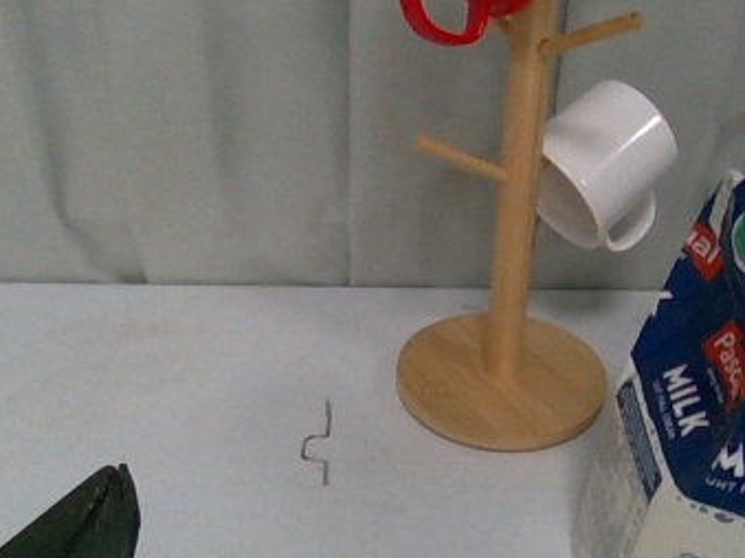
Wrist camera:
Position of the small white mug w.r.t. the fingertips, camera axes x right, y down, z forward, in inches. (3.9, -3.5, 13.9)
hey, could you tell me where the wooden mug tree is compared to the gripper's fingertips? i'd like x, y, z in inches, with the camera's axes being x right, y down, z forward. (2.0, -2.9, 13.8)
